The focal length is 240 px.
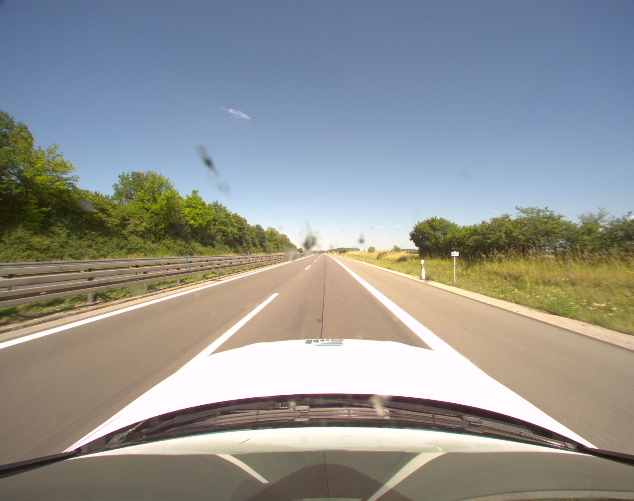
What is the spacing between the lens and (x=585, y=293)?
6.69 m

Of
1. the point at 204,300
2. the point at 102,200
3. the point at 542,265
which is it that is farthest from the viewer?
the point at 102,200

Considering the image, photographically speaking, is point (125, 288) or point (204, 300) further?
point (125, 288)

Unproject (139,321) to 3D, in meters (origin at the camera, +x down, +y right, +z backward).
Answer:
(1.61, -4.08, -5.33)

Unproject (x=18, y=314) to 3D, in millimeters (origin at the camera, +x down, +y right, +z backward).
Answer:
(1421, -6717, -5253)

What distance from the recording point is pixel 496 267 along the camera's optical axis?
445 inches

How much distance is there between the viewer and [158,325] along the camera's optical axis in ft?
16.3

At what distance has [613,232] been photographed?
8.72 m

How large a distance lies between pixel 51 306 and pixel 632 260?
17059 mm

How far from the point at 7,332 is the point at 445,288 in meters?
12.4

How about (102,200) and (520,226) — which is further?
(102,200)

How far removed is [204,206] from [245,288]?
46.1 metres

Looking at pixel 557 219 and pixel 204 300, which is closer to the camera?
pixel 204 300

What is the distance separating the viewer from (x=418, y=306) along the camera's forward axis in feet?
21.1

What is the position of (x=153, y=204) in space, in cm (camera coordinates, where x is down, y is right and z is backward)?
(-724, -2766, -3899)

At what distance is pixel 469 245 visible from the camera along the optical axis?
15.8 m

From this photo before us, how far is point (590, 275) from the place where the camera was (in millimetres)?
7404

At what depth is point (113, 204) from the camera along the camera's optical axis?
31.5m

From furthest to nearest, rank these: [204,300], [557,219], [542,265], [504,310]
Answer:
1. [557,219]
2. [542,265]
3. [204,300]
4. [504,310]

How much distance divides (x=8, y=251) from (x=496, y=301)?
31.7 meters

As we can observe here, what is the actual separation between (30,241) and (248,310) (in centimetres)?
2670

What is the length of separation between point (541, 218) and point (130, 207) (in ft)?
146

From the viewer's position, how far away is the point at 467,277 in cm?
1230
